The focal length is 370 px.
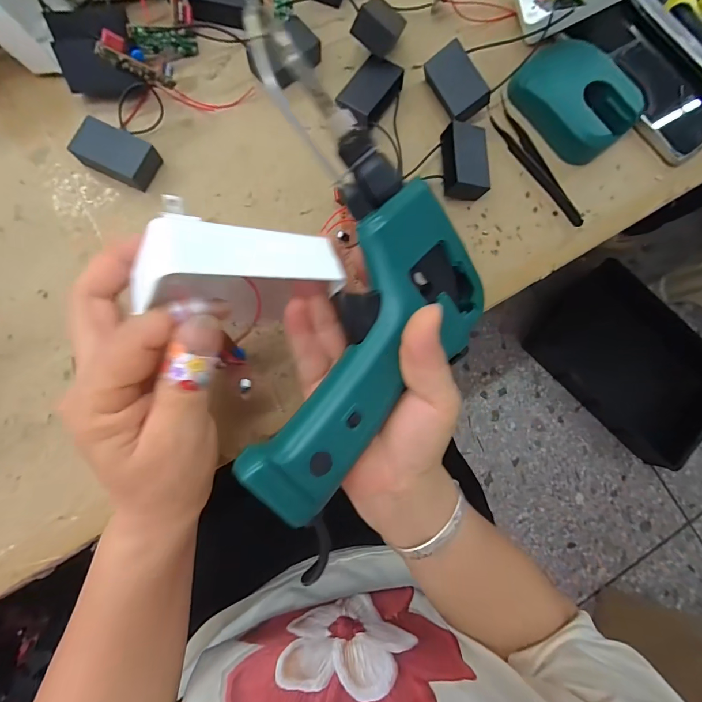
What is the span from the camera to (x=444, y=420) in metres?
0.188

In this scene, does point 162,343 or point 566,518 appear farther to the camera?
point 566,518

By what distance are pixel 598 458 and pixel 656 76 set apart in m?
1.023

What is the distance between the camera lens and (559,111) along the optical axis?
275 mm

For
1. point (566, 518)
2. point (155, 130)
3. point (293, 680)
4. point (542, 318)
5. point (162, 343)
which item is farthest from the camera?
point (542, 318)

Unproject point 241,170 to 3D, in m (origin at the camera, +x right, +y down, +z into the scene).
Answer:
(-0.080, -0.132, 0.269)

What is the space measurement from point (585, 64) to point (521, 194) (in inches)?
4.28

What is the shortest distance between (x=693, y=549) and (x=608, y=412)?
447 mm

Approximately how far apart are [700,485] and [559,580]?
516 millimetres

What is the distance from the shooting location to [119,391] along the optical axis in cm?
15.0

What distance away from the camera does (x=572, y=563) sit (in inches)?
39.76

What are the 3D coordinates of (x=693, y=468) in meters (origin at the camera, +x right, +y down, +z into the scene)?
(1.010, 0.346, 1.086)

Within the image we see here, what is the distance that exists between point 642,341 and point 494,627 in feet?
3.506

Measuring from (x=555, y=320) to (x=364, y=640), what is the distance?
1132mm

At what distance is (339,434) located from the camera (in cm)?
17.4

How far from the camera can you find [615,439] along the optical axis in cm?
105.4

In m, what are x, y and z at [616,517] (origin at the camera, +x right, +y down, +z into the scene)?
(0.749, 0.469, 1.039)

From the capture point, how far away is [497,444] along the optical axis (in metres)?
1.039

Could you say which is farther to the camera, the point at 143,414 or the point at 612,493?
the point at 612,493

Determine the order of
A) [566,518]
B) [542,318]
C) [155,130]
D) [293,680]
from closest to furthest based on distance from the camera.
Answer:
[293,680] < [155,130] < [566,518] < [542,318]

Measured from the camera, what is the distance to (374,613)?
10.57 inches

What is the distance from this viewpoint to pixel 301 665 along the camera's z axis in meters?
0.222

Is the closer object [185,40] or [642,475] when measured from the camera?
[185,40]
